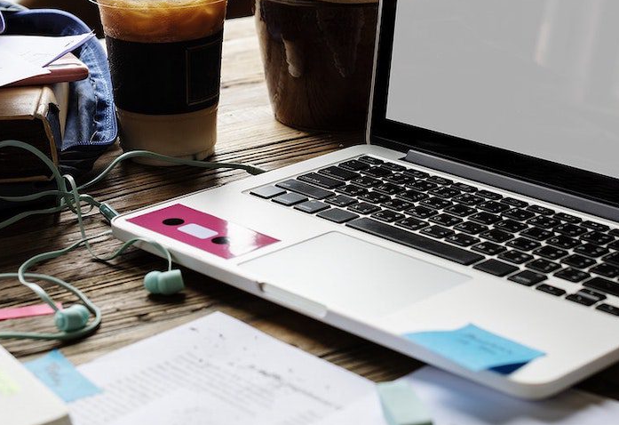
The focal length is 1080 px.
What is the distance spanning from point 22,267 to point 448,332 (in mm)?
312

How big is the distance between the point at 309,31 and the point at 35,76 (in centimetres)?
28

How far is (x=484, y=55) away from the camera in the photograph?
34.4 inches

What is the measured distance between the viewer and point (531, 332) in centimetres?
64

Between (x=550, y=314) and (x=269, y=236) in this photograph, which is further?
(x=269, y=236)

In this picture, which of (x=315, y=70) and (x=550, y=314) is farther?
(x=315, y=70)

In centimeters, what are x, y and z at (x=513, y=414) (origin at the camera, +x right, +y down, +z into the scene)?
(11, 11, 59)

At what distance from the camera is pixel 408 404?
586 millimetres

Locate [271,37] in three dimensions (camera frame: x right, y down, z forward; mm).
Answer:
(-37, -171, 1051)

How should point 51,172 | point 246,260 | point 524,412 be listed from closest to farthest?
1. point 524,412
2. point 246,260
3. point 51,172

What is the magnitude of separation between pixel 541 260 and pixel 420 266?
0.08 m

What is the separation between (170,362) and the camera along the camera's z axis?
25.7 inches

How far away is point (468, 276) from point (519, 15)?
246mm

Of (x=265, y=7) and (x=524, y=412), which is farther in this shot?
(x=265, y=7)

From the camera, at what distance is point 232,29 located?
4.98 feet

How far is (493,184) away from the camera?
87 centimetres

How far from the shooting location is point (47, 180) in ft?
2.88

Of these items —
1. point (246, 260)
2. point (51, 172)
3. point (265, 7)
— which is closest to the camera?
point (246, 260)

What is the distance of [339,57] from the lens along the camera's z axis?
1035 millimetres

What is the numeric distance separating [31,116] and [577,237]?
0.42 m

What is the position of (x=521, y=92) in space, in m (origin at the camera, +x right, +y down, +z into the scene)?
(0.17, -0.09, 0.85)

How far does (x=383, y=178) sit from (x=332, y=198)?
0.06 metres

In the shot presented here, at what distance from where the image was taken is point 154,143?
0.98 meters
